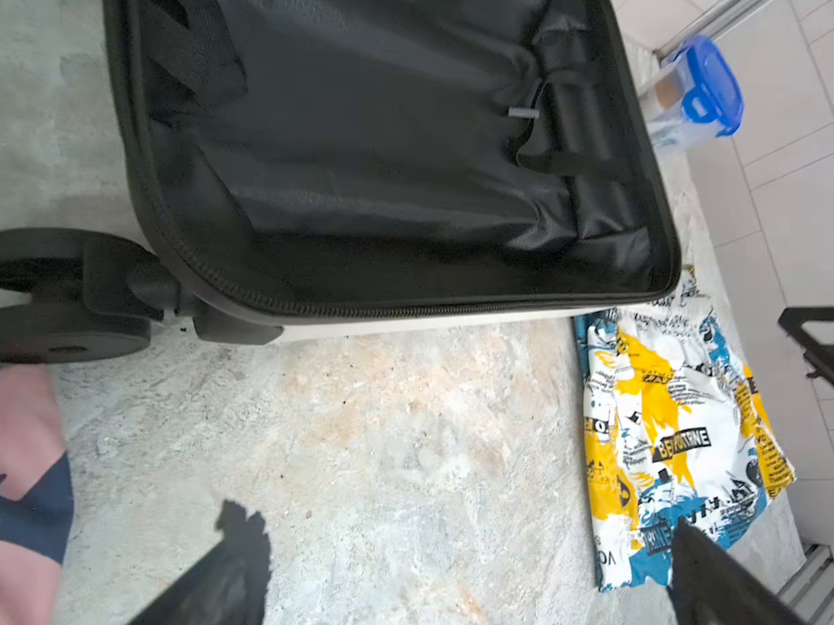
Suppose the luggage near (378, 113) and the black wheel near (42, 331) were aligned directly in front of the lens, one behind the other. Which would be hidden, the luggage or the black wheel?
The luggage
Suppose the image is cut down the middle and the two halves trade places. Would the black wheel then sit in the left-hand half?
No
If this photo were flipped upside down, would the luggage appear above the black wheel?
No
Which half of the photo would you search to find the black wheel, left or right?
Left
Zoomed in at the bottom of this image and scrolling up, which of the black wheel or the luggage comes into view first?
The black wheel
